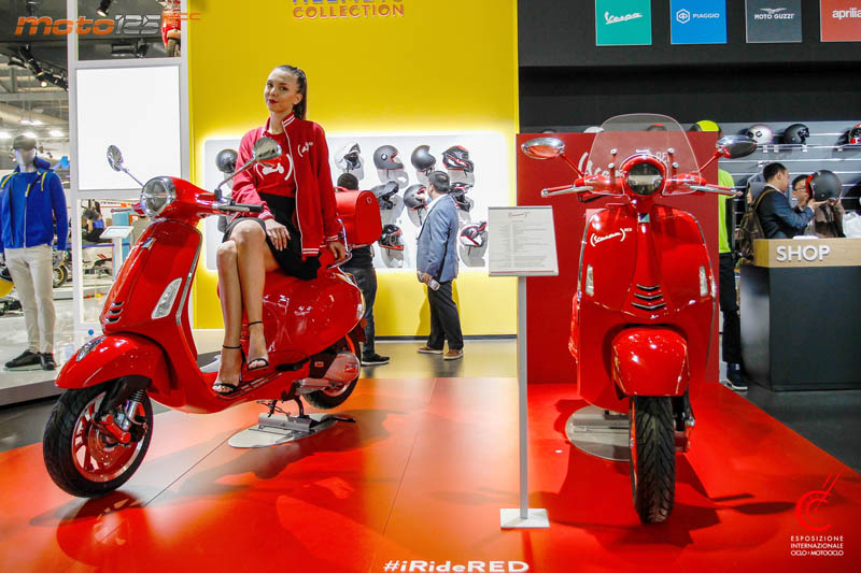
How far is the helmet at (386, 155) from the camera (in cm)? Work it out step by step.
Edges: (373, 162), (402, 162)
Actual size ≈ 28.2 cm
Size in the image = 402 − 373 = 29 px
Focal length ≈ 610 px
Depth = focal length × actual size ÷ size in the image = 610 × 28.2 ÷ 29 = 593.2 cm
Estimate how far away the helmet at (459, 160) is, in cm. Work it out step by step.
Edges: (442, 162), (473, 162)
Actual size ≈ 30.6 cm
Size in the image = 473 − 442 = 31 px
Depth = focal length × actual size ÷ size in the image = 610 × 30.6 ÷ 31 = 602.1 cm
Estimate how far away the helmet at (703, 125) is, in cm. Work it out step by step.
Edges: (690, 127), (720, 128)
Actual size ≈ 27.1 cm
Size in the image = √((720 − 690)² + (128 − 127)²) = 30 px
Depth = focal length × actual size ÷ size in the image = 610 × 27.1 ÷ 30 = 551.0 cm
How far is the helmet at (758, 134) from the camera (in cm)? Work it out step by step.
Edges: (746, 133), (773, 133)
Actual size ≈ 27.0 cm
Size in the image = 773 − 746 = 27 px
Depth = focal length × actual size ÷ size in the image = 610 × 27.0 ÷ 27 = 610.0 cm
